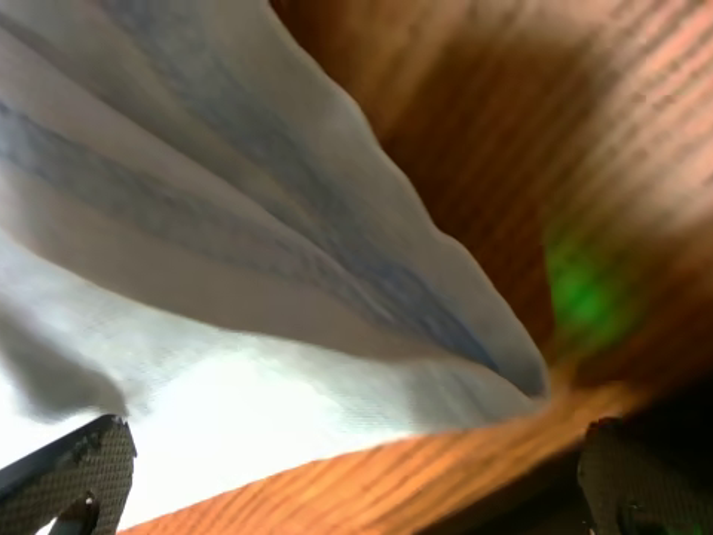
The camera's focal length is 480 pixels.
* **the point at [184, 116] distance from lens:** 60 millimetres
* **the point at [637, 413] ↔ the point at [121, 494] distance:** 103 millimetres
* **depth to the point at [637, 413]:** 97 millimetres
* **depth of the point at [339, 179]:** 66 millimetres
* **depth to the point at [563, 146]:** 67 millimetres
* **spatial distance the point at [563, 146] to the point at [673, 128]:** 15 millimetres
